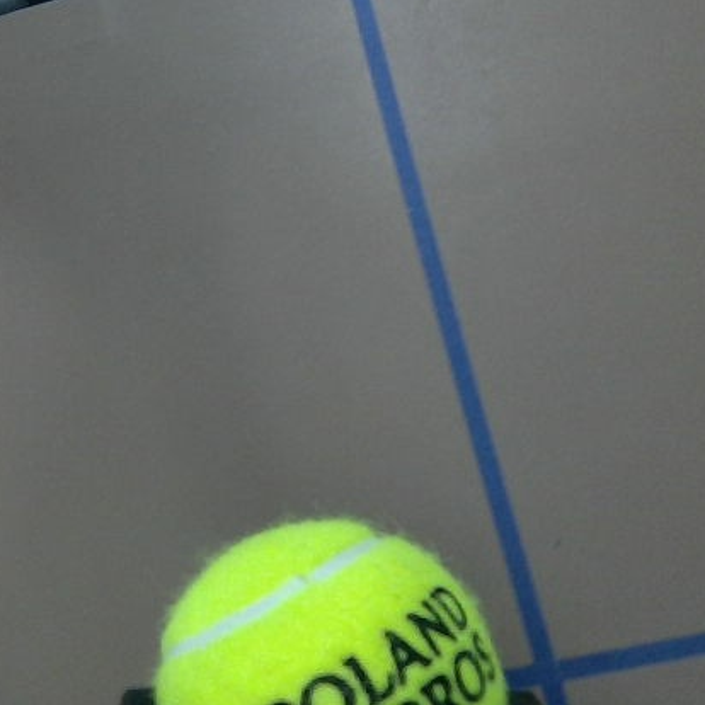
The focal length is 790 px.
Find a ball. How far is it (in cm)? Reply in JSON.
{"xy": [322, 612], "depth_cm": 12.1}
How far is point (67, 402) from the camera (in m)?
0.408
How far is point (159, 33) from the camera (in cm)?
42.9
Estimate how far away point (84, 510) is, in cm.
39.9
